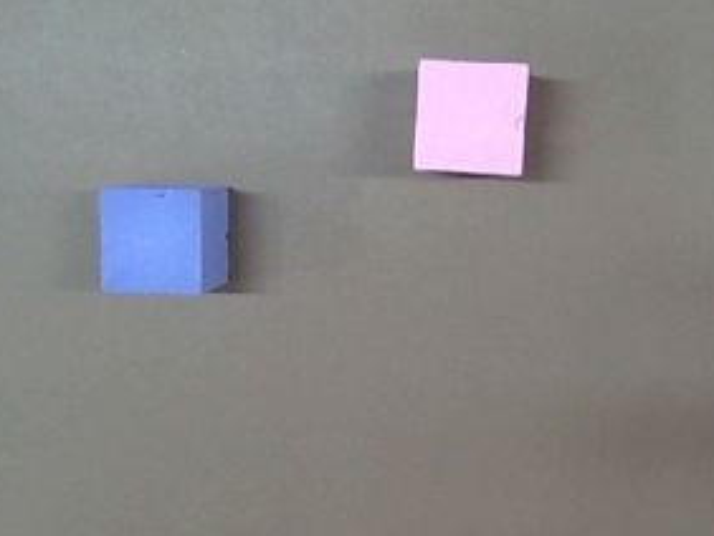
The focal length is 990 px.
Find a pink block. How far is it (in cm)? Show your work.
Position in the image: (472, 102)
Edges: (468, 174), (474, 65)
Size in pixels = √((474 - 468)² + (174 - 65)²) = 109 px
True size ≈ 5.8 cm
Distance = focal length × true size / size in pixels = 990 × 5.8 / 109 = 52.7 cm
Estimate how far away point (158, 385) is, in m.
0.629
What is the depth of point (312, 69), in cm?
59.0
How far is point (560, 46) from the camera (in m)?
0.585
